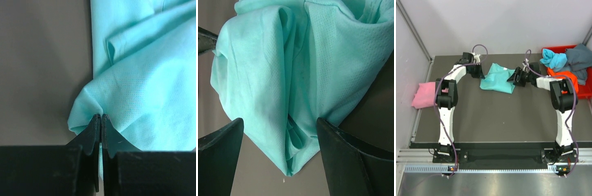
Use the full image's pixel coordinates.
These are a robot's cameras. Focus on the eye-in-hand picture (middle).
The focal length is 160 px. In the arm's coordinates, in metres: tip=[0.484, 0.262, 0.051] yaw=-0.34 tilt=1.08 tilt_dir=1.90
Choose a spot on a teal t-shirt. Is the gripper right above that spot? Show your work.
Teal t-shirt: at (276, 73)
Where the gripper would land: (283, 120)
Gap right in the image ≈ 0.000 m
Gap up in the image ≈ 0.043 m
Image right, in the arm's axes = (cos(yaw), sin(yaw)) = (cos(-0.34), sin(-0.34)) = (0.943, -0.333)
Image up, in the arm's axes = (-sin(yaw), cos(yaw)) = (0.333, 0.943)
Move = gap right × image right + gap up × image up = 0.000 × (0.943, -0.333) + 0.043 × (0.333, 0.943) = (0.014, 0.041) m
Goal = tip + move = (0.484, 0.262) + (0.014, 0.041) = (0.498, 0.303) m
Length of the move = √(0.014² + 0.041²) = 0.043 m
Lined up (within 0.02 m)? 0.043 ≥ 0.02, so no
